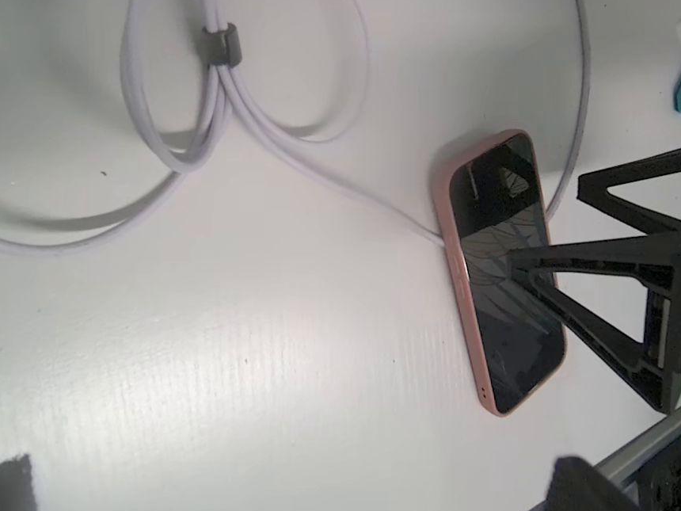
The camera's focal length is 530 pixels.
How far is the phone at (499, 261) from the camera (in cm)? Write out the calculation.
Real span ≈ 14.9 cm
Opposite edges: (478, 144), (525, 398)
Apparent span = √((525 − 478)² + (398 − 144)²) = 258 px
Depth = focal length × real span / apparent span = 530 × 14.9 / 258 = 30.6 cm
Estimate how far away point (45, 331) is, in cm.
19.5
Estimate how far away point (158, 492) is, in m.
0.218
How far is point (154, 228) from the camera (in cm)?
21.4
